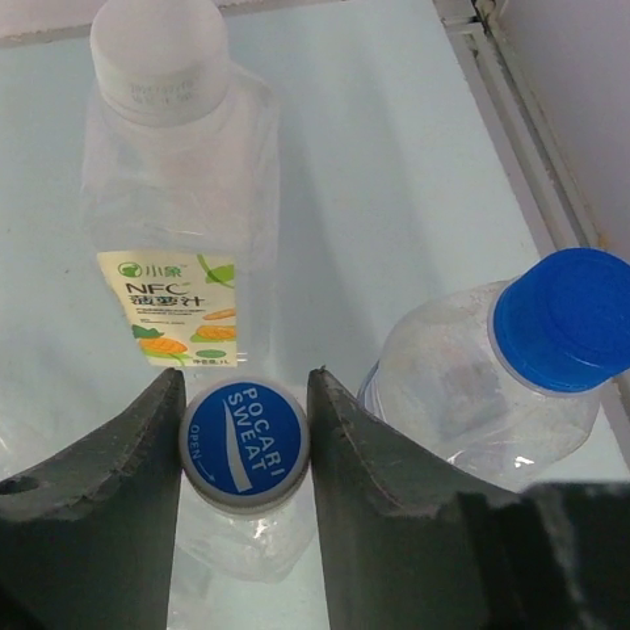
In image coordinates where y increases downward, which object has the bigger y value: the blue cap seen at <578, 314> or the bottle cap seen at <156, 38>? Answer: the blue cap
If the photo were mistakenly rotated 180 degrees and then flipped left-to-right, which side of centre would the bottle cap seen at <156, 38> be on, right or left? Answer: left
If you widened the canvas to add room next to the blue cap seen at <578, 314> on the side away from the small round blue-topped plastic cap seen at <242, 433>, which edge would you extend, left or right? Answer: right
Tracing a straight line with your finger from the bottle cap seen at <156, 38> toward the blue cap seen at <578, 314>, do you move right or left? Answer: right
